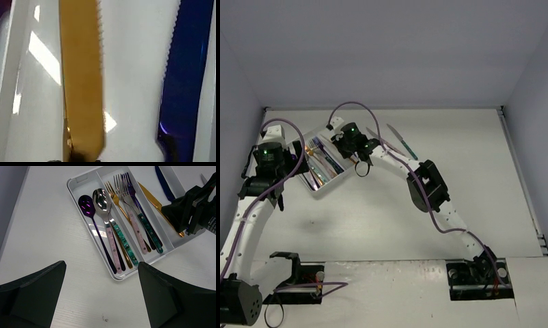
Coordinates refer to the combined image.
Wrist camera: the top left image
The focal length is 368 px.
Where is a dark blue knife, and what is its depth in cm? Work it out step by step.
Location: (192, 35)
Opposite edges: (165, 71), (203, 76)
Apparent span = sqrt((203 - 165)^2 + (76 - 71)^2) = 38 px
Physical span ≈ 1.9 cm
Depth = focal length * physical span / apparent span = 368 * 1.9 / 38 = 18.4 cm
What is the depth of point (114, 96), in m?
0.178
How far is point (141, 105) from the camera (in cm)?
17.8
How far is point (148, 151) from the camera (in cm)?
17.6
